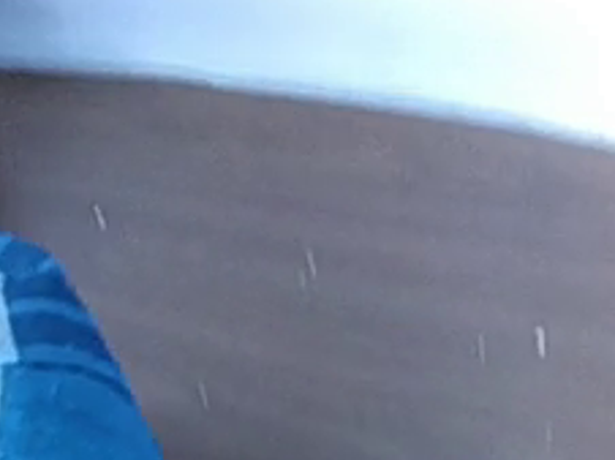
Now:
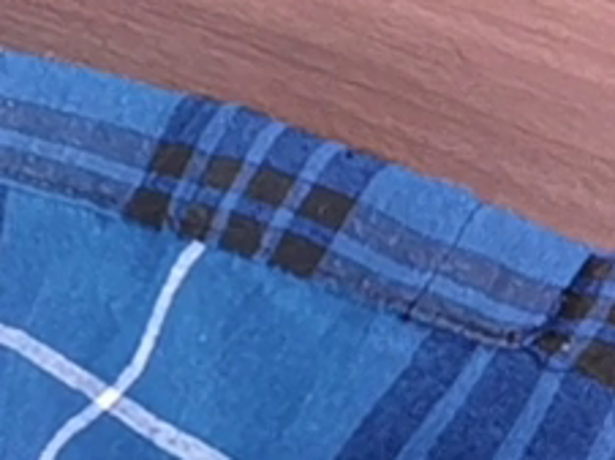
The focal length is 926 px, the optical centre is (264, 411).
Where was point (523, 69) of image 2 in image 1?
out of view
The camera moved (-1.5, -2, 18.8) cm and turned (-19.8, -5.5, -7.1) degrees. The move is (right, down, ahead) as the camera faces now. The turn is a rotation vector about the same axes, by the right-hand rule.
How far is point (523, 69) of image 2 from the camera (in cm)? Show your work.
Match in image 1: out of view, so can't triangulate
Estimated depth ≈ 25.6 cm
